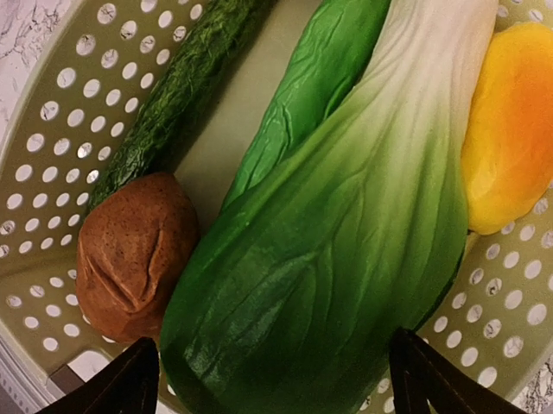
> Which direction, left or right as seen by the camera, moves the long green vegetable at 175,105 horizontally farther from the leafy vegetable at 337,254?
left
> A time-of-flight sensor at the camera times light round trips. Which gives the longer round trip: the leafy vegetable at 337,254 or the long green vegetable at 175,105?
the long green vegetable
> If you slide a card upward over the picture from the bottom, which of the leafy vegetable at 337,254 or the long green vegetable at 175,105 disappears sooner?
the leafy vegetable
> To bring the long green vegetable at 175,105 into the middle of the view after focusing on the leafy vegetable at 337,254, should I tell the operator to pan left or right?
left
